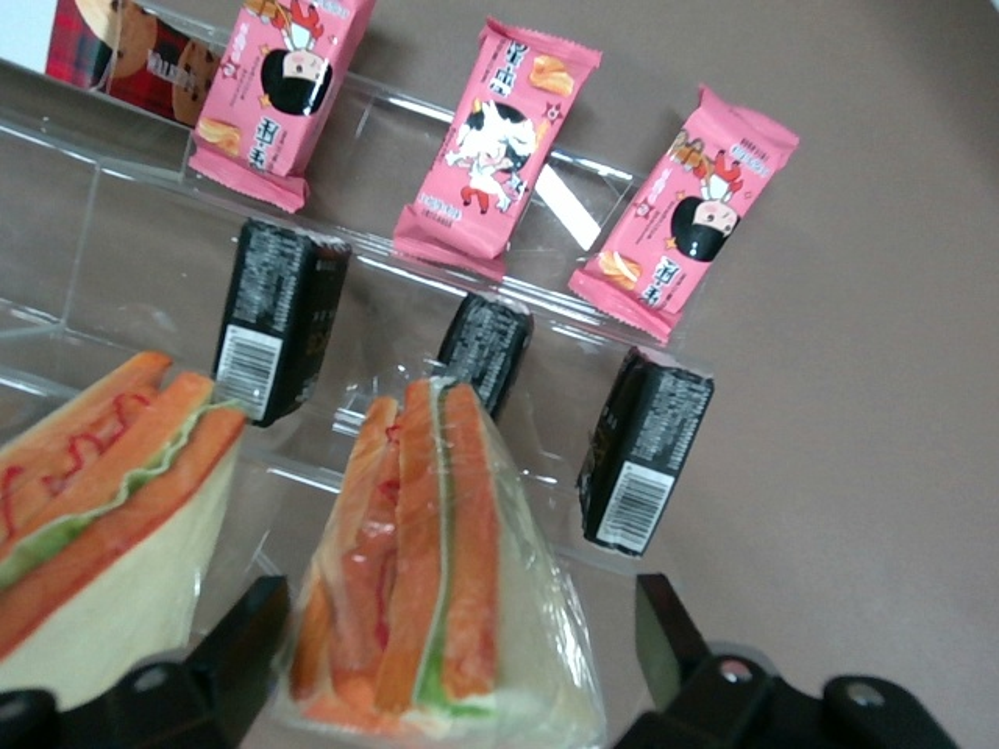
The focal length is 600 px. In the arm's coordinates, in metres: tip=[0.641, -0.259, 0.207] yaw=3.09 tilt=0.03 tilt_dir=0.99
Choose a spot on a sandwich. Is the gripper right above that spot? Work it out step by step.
Sandwich: at (423, 579)
Where the gripper would land: (468, 581)
Gap right in the image ~ -0.009 m
Gap up in the image ~ 0.011 m
Image right, in the arm's axes = (cos(yaw), sin(yaw)) = (cos(3.09), sin(3.09)) = (-0.999, 0.052)
Image up, in the arm's axes = (-sin(yaw), cos(yaw)) = (-0.052, -0.999)
Move = gap right * image right + gap up * image up = -0.009 * (-0.999, 0.052) + 0.011 * (-0.052, -0.999) = (0.008, -0.011) m
New position = tip + move = (0.641, -0.259) + (0.008, -0.011) = (0.649, -0.270) m
Length of the move = sqrt(0.008**2 + (-0.011)**2) = 0.014 m
Lined up (within 0.02 m)? 0.014 < 0.02, so yes
